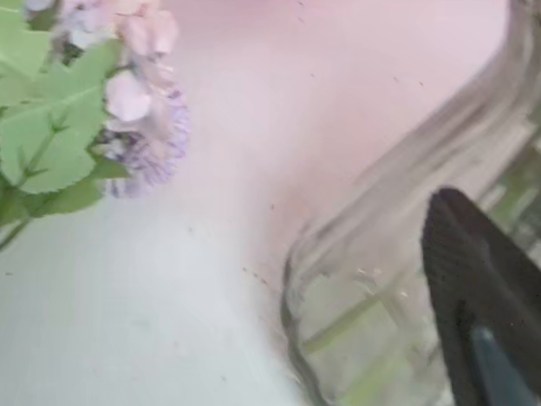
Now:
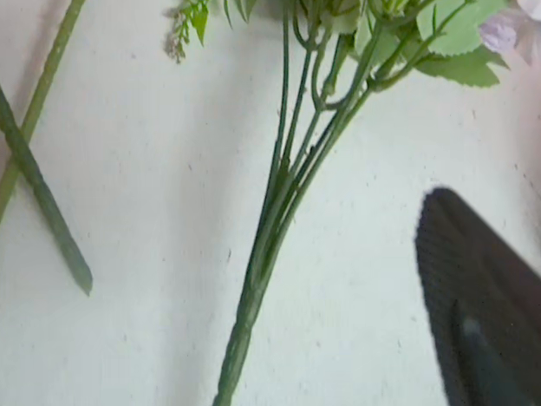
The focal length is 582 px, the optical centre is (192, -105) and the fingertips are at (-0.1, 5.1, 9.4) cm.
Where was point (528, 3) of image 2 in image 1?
[117, 109]
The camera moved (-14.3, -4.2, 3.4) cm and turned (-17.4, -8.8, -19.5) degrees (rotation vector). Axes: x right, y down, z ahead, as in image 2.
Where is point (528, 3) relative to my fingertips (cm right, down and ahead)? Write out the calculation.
In image 1: (117, 109)
Lens distortion: small
Without the rotation = (117, 109) rotated by (17.4, 8.8, 19.5) degrees = (174, -95)
Disparity in x = 174 − 528 = -354 px
Pixels from centre = 174 − 192 = -18 px
Depth = (focal length × move right − pixels from centre × move ahead) / disparity = (582 × (-14.3) − (-18) × 3.4) / (-354) = (-8322.6 − (-61.2)) / (-354) = -8261.4 / (-354) = 23.3 cm
Right of the camera ≈ 13.5 cm
Down from the camera ≈ 4.0 cm
From the fingertips = (right, down, depth) − fingertips = (13.5, 4.0, 23.3) − (-0.1, 5.1, 9.4) = (13.6, -1.1, 13.9) cm
Between the fingers? no
